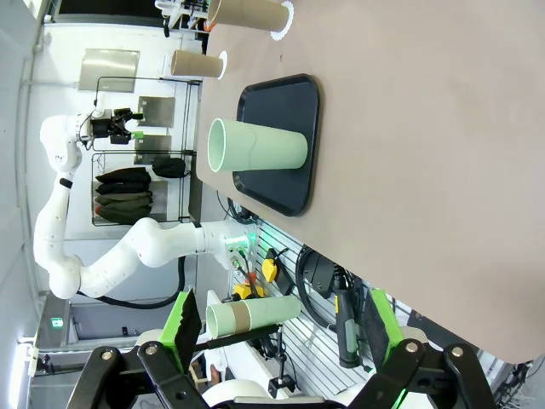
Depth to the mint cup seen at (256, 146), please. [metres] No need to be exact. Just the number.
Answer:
0.47
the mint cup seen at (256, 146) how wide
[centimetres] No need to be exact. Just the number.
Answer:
7
